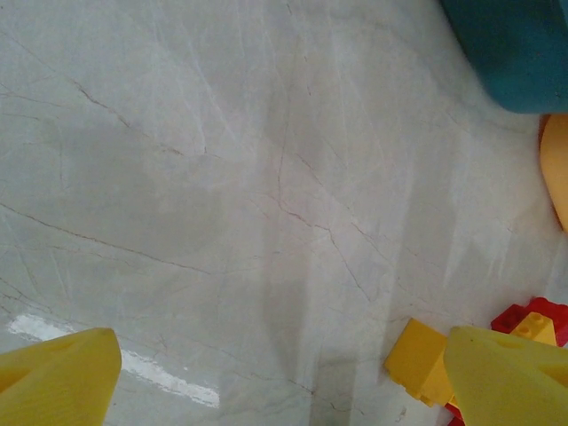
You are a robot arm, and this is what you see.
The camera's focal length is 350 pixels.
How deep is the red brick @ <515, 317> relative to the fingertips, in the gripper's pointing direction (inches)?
5.9 inches.
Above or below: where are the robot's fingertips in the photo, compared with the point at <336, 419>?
Above.
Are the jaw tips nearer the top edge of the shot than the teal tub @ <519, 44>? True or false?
False.
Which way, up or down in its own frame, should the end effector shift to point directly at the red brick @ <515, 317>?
Down.
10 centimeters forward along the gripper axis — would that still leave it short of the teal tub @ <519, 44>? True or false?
True.
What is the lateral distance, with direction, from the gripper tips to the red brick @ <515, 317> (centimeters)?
Right by 19.4 centimeters.
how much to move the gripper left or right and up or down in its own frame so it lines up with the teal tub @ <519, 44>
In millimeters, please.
Right by 127 millimeters, up by 73 millimeters.
